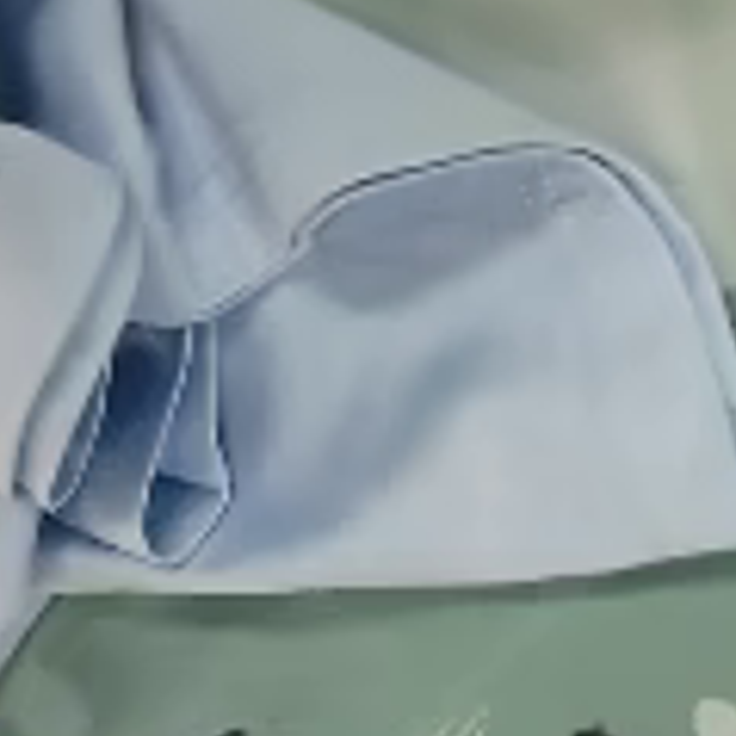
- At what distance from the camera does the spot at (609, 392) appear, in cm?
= 24.6
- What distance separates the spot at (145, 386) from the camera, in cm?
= 27.5
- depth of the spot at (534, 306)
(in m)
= 0.249
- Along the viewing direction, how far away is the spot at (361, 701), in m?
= 0.303
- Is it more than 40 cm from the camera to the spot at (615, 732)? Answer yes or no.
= no
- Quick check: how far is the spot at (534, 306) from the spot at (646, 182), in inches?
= 1.2
